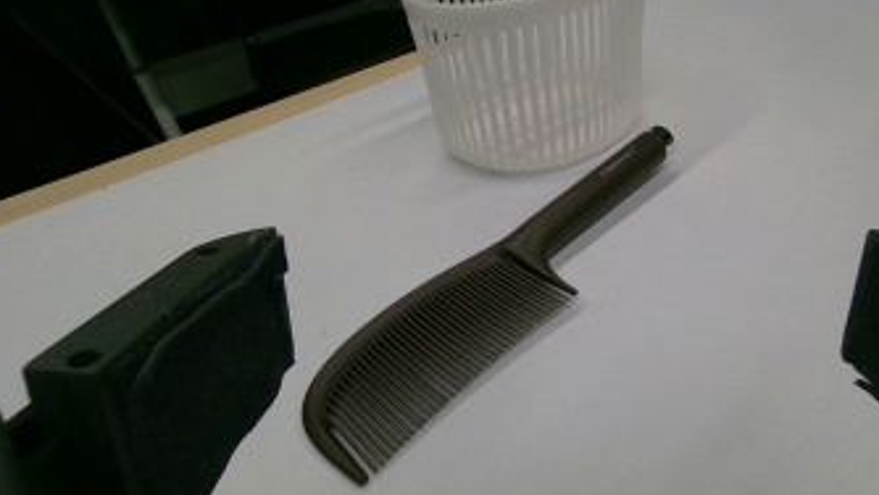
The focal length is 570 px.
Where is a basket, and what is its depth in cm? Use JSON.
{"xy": [525, 17], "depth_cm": 26.4}
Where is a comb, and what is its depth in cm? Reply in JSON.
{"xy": [438, 335], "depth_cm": 21.1}
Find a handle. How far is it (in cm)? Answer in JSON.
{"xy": [582, 204], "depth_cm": 25.9}
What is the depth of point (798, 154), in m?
0.301
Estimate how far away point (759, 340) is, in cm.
20.1
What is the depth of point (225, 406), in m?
0.073
